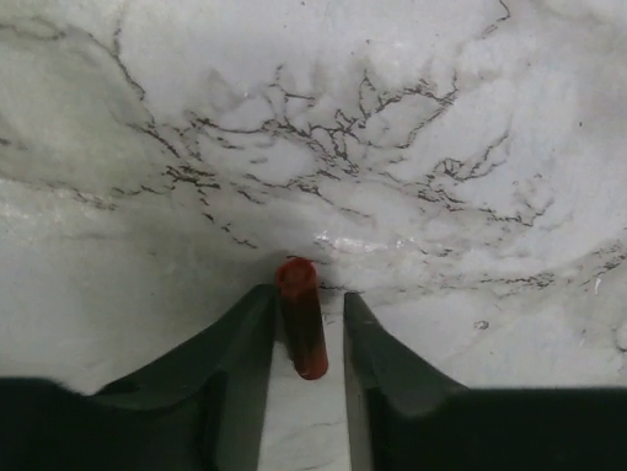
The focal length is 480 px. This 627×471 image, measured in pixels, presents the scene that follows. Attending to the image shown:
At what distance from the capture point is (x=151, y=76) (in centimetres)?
12.5

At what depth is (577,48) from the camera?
150 millimetres

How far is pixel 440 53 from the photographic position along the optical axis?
141 mm

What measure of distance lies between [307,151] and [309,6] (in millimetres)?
39

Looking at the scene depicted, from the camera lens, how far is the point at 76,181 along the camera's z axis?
0.129 metres

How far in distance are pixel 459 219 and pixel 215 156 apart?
8.2 cm

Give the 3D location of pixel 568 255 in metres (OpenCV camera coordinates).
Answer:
(0.095, 0.007, 0.176)

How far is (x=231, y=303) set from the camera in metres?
0.151

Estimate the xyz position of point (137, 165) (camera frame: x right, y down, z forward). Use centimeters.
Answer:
(-4.8, -1.9, 13.1)

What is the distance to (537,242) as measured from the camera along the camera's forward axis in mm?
171

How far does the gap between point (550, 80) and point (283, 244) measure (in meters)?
0.100

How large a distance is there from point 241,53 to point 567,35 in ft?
0.332

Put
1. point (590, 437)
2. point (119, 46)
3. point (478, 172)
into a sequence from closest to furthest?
point (590, 437), point (119, 46), point (478, 172)

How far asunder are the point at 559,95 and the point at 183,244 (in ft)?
0.420

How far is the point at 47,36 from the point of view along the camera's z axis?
0.384 ft

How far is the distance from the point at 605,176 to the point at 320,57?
0.112 metres

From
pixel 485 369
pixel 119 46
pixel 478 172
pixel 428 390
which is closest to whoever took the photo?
pixel 428 390

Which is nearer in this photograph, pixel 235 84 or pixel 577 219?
pixel 235 84

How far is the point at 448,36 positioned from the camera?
0.140 meters

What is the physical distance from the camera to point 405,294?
16.5 cm

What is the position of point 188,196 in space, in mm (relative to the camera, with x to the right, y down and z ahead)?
(-35, -11, 137)

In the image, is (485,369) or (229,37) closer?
(229,37)

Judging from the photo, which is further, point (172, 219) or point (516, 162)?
point (516, 162)
